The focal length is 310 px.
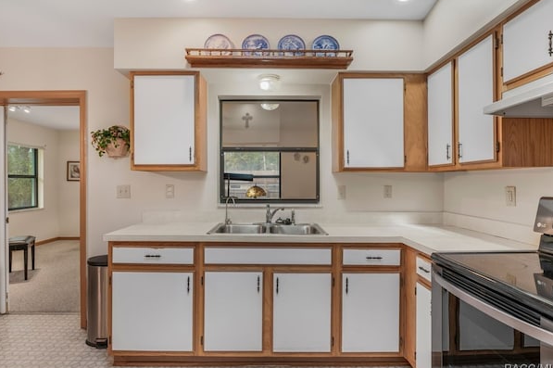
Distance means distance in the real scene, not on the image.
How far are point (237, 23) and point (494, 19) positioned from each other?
164 centimetres

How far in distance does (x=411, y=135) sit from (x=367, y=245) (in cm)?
96

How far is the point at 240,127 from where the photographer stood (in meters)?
2.78

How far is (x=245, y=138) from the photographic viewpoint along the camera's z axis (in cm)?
278

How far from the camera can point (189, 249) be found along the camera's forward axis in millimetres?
2073

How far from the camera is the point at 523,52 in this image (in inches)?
57.7

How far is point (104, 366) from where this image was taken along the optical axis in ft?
6.99

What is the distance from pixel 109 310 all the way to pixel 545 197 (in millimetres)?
2670

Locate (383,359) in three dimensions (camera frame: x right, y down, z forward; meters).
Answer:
(0.73, 1.21, 2.13)

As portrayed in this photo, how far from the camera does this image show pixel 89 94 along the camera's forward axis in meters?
2.72

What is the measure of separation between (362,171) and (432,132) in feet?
1.90

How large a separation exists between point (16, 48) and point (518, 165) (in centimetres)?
390

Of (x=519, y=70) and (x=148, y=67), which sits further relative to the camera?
(x=148, y=67)

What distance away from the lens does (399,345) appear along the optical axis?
6.75 ft

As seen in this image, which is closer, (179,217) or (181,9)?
(181,9)

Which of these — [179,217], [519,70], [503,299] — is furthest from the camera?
[179,217]

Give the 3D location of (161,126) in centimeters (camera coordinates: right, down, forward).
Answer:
(-88, -44, 235)

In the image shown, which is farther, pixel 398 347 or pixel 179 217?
pixel 179 217

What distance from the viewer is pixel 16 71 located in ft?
8.97

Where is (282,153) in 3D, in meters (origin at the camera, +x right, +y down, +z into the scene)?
(0.06, -0.28, 2.80)

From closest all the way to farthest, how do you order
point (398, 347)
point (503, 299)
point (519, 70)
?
1. point (503, 299)
2. point (519, 70)
3. point (398, 347)

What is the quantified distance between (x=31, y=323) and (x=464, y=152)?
3747 millimetres

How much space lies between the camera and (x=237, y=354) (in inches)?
82.0
